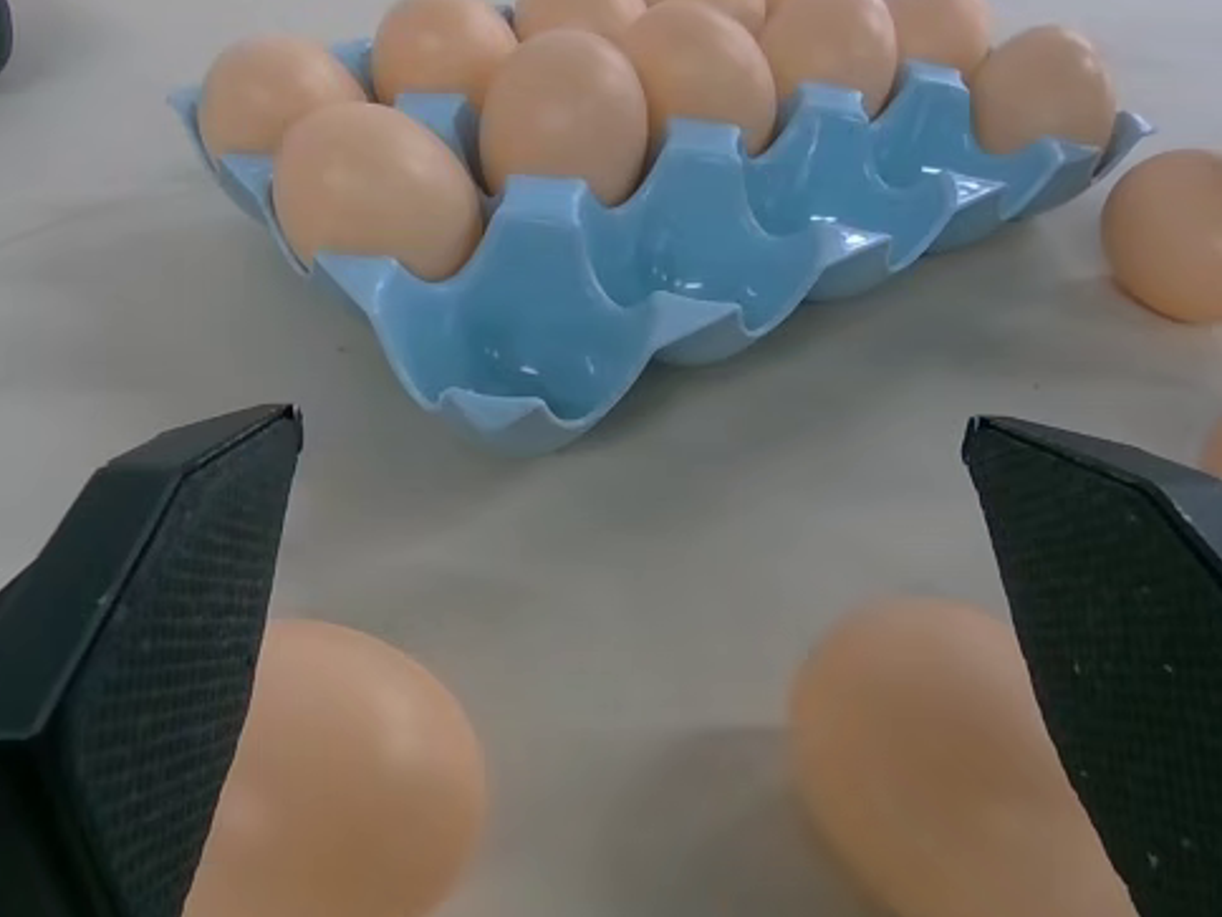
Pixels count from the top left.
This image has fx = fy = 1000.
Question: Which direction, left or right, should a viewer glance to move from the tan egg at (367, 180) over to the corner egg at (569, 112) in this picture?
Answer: right

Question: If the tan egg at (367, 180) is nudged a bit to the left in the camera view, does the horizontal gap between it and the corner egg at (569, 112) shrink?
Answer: no

